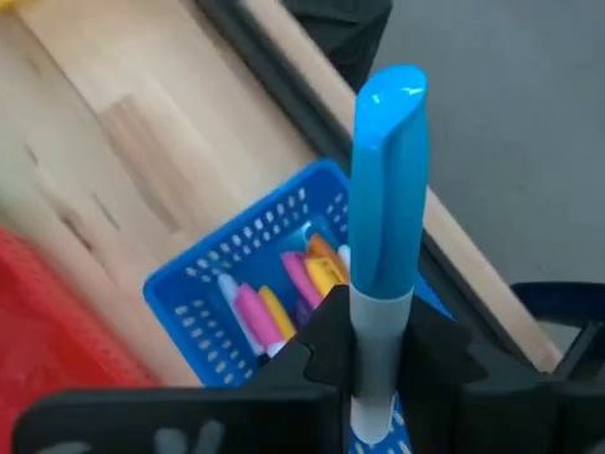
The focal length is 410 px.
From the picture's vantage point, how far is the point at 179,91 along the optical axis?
0.271 meters

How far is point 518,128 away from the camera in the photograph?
117.9 cm

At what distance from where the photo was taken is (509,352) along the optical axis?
0.235 m

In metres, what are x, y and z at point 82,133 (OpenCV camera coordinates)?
(-0.138, -0.059, 0.266)

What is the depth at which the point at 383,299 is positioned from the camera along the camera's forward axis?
0.074m

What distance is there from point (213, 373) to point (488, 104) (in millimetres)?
1239

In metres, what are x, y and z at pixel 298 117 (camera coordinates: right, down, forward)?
(-0.002, -0.067, 0.252)

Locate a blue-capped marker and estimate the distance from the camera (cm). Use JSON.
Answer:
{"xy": [386, 207], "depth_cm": 6.4}

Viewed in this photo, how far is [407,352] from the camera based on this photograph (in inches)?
3.14

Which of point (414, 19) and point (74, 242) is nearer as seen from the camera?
point (74, 242)

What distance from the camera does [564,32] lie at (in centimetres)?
122.6

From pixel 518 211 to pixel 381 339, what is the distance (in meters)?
1.231

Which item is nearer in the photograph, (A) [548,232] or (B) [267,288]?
(B) [267,288]

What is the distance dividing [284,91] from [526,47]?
50.49 inches

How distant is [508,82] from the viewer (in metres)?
1.198

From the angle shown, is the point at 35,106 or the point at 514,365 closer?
the point at 514,365

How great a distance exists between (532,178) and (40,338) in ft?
4.112

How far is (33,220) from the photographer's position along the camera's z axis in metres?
0.258

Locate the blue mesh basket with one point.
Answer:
(256, 293)
